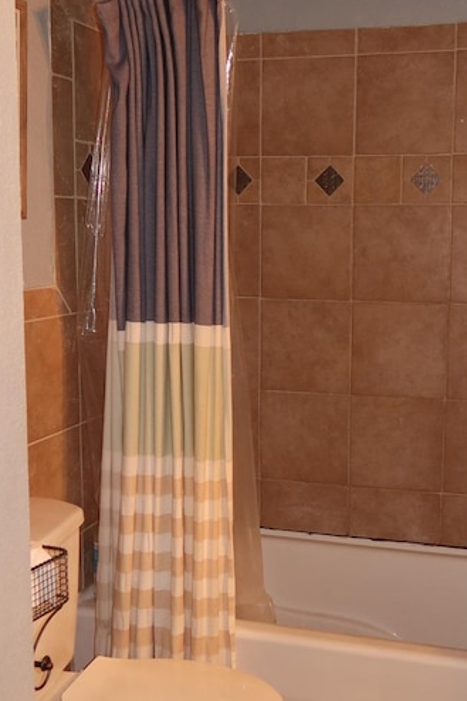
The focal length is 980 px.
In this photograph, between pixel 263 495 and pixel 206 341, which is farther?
pixel 263 495

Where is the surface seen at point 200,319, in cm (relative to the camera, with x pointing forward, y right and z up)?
(228, -8, 7)

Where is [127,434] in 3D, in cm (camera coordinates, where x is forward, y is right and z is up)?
(237, -26, -20)

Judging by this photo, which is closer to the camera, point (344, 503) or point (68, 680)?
point (68, 680)

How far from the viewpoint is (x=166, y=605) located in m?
2.44

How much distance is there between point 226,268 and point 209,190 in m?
0.18

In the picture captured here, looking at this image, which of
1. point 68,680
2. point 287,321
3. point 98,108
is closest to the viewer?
point 68,680

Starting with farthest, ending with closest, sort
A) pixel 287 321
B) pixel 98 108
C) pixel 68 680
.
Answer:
pixel 287 321 → pixel 98 108 → pixel 68 680

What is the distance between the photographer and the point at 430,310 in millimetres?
3031

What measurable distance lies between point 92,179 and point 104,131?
12 cm

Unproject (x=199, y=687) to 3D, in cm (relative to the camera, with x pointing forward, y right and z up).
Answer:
(210, -7, -73)

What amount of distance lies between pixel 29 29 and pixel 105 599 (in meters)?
1.43

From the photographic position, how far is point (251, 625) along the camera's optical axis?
252cm

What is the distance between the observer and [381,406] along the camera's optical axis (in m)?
3.12

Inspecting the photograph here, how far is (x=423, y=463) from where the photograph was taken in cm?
310

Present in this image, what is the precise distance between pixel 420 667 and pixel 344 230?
1.37 meters

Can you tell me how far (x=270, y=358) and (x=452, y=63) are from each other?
1.08 m

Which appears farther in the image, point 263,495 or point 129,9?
point 263,495

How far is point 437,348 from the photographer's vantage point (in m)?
3.04

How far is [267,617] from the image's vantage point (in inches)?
105

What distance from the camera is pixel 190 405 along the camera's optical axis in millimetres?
2339

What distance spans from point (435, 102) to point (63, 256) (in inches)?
47.9

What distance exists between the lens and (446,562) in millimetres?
3009
